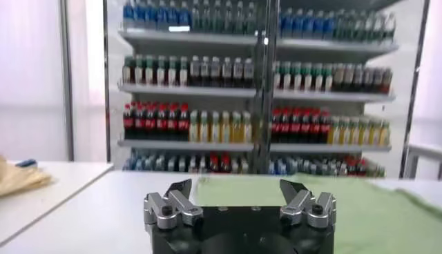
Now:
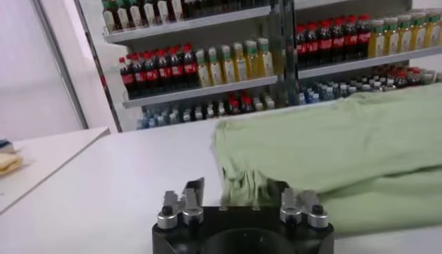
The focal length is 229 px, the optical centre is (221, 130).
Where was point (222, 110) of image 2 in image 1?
[202, 164]
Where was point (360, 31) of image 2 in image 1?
[322, 123]
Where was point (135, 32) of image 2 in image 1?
[144, 87]
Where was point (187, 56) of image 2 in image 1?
[183, 114]
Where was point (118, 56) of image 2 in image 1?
[125, 102]
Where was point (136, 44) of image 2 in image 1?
[142, 95]
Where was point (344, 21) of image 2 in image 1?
[311, 113]
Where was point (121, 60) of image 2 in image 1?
[126, 105]
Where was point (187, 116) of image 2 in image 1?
[172, 164]
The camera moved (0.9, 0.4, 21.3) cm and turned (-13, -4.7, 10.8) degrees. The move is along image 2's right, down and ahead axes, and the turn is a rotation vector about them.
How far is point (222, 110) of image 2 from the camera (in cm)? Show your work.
Match in image 1: (202, 164)
Lens distortion: small
Corrected for the turn = (202, 164) rotated by (13, 4.7, -10.8) degrees = (223, 113)
Parallax in y = 113 - 110 = 3 px, too small to triangulate
Depth: about 135.4 cm
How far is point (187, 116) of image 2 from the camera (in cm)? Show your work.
Match in image 1: (172, 164)
Lens distortion: small
Corrected for the turn = (172, 164) rotated by (13, 4.7, -10.8) degrees = (194, 119)
Parallax in x = 194 - 187 = 7 px, too small to triangulate
Depth: about 136.7 cm
